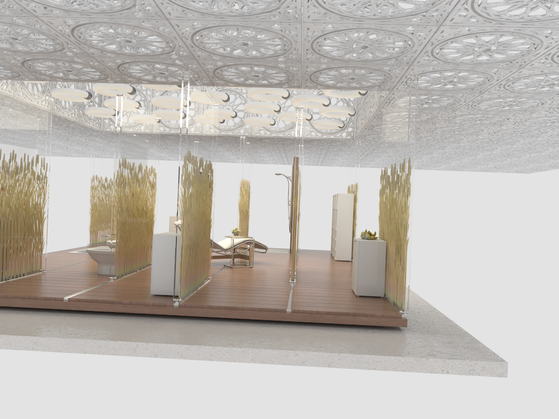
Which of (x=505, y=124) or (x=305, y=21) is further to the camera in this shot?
(x=505, y=124)

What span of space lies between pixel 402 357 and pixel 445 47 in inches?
121

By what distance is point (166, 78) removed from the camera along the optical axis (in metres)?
6.56

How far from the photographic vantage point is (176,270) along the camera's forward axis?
5427 millimetres

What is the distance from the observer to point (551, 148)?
1155 centimetres

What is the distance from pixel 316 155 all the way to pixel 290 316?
1033 centimetres

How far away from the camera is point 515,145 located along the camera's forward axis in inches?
447

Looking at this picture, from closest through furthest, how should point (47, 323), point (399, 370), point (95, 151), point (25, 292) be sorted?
1. point (399, 370)
2. point (47, 323)
3. point (25, 292)
4. point (95, 151)

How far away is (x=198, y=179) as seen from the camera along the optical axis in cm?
606

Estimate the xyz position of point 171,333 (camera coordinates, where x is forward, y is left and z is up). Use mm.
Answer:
(4754, 1059, -1214)

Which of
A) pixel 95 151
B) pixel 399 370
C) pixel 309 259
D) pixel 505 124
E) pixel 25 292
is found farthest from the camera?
pixel 95 151

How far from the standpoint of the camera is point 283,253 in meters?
11.8

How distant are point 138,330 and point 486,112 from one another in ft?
20.7

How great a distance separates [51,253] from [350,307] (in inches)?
270

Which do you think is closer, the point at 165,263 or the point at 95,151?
the point at 165,263

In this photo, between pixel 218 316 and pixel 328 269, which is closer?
pixel 218 316

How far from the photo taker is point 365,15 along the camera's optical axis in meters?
4.16

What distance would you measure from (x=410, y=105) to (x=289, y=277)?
3432 millimetres

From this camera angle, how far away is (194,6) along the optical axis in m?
4.13

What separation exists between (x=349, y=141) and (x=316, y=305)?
7.03 m

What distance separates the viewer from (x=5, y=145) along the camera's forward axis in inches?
242

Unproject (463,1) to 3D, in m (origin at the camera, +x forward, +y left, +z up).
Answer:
(3.82, -1.45, 1.64)

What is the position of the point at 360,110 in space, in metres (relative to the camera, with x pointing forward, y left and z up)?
(10.79, -1.79, 2.21)
